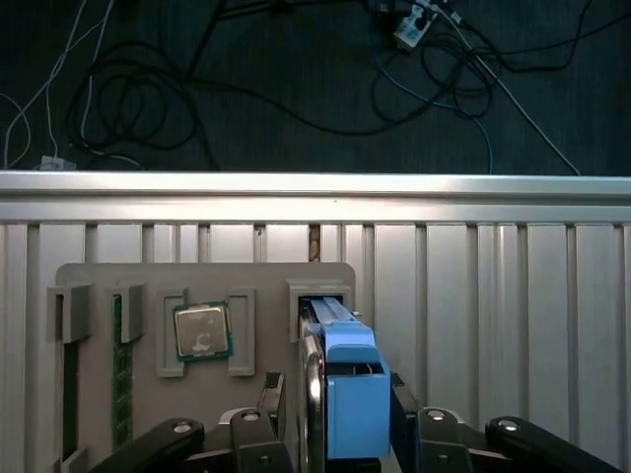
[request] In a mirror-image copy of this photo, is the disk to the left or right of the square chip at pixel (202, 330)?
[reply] left
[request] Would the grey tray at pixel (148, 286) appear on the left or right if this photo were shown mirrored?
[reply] right
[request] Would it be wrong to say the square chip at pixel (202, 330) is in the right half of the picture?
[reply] yes
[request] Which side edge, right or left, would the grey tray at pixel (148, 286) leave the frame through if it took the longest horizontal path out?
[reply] right
